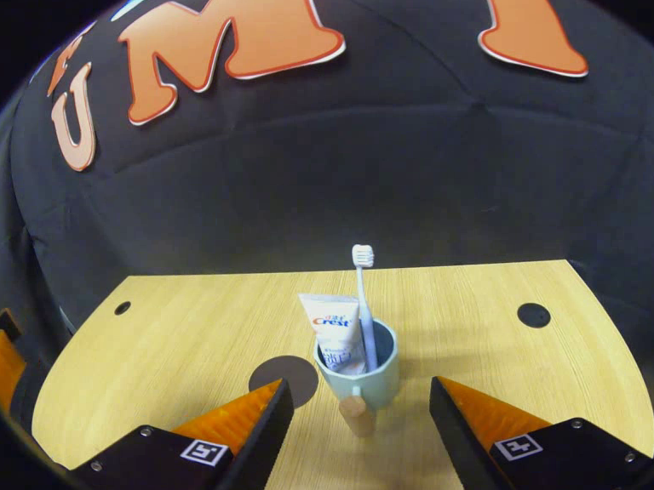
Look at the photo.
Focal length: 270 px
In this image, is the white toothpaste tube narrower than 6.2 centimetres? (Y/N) Y
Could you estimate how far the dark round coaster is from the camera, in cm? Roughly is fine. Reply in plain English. The camera is 34 centimetres from the dark round coaster.
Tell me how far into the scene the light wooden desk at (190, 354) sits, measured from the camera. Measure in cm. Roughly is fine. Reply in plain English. Looks like 37 centimetres.
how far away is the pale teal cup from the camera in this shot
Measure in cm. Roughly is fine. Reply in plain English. It's roughly 22 centimetres from the lens.
